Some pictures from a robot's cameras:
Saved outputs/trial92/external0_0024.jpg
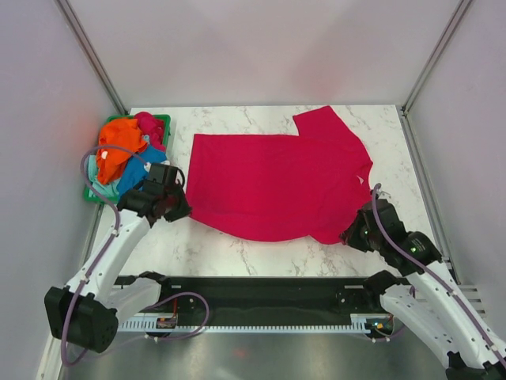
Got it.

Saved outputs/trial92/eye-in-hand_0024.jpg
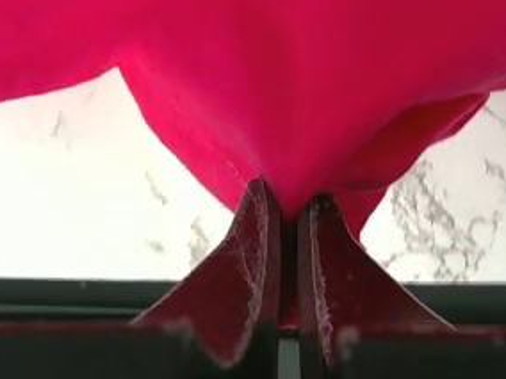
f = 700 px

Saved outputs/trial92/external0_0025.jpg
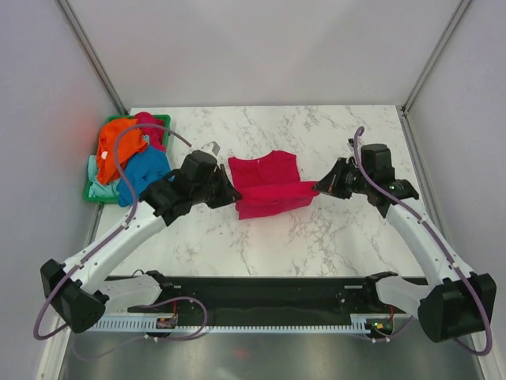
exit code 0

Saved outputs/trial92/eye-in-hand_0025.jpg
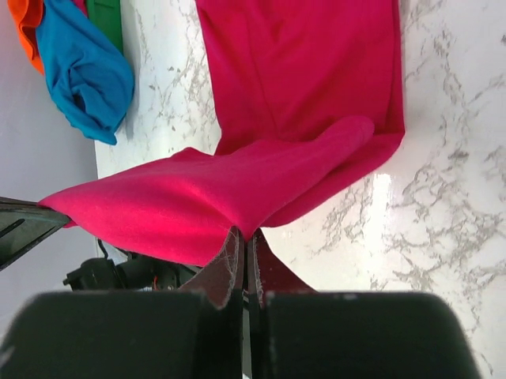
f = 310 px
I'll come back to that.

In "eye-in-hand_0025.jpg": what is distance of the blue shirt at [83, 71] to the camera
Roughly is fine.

507 millimeters, roughly.

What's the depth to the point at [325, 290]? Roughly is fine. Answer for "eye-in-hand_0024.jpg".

89 millimeters.

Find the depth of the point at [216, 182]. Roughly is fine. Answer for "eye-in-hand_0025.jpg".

Somewhere near 166 millimeters.

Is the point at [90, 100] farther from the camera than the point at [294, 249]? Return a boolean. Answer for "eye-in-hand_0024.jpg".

true

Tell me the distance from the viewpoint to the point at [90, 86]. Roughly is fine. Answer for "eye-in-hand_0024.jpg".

Depth: 309 millimeters.

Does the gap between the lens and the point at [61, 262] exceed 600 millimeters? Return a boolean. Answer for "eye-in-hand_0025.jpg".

true

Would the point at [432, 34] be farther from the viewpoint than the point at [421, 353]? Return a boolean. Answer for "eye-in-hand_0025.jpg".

true

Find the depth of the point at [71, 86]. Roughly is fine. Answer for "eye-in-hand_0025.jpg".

I'd estimate 504 millimeters.

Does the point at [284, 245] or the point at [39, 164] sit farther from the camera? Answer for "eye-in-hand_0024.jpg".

My answer is the point at [39, 164].

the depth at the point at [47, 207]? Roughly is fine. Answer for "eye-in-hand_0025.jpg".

273 millimeters from the camera.

